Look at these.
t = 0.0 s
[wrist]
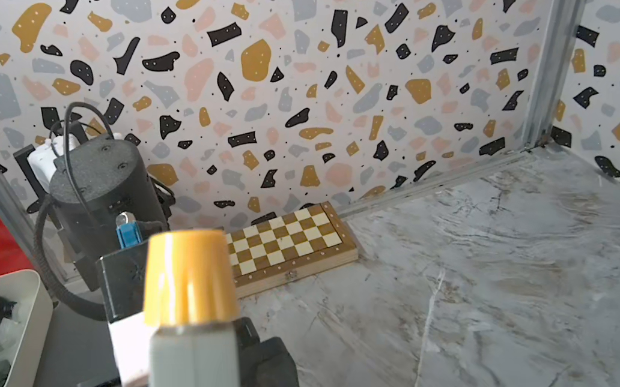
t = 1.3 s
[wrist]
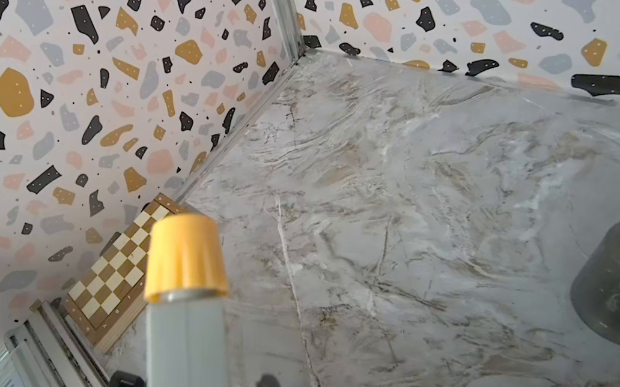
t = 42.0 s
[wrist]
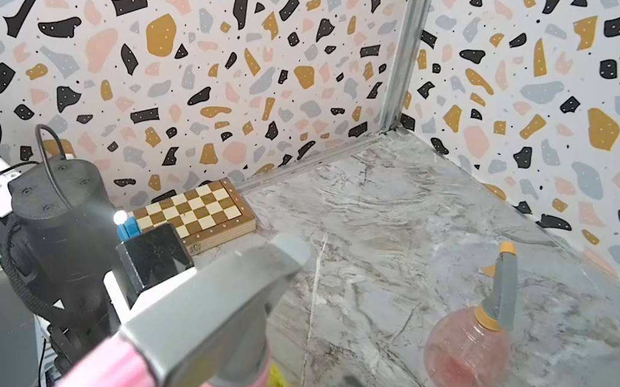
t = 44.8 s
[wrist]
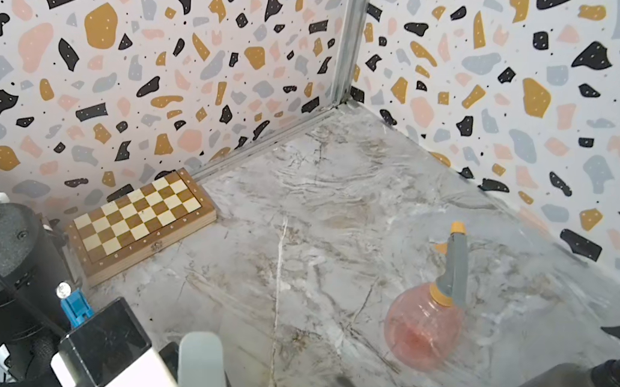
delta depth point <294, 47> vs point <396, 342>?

About 10.0 inches.

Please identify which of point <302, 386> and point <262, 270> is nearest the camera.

Point <302, 386>.

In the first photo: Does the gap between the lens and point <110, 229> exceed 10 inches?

No.

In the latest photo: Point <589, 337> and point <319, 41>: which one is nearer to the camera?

Point <589, 337>.

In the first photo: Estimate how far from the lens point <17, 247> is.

About 27.1 inches.

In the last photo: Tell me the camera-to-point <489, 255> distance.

About 29.9 inches.

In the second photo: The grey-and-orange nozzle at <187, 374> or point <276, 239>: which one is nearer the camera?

The grey-and-orange nozzle at <187, 374>.

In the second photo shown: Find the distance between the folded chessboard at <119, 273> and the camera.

About 23.9 inches.

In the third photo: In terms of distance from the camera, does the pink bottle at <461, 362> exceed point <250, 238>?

No.

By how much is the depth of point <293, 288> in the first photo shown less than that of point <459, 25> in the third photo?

6.0 inches.

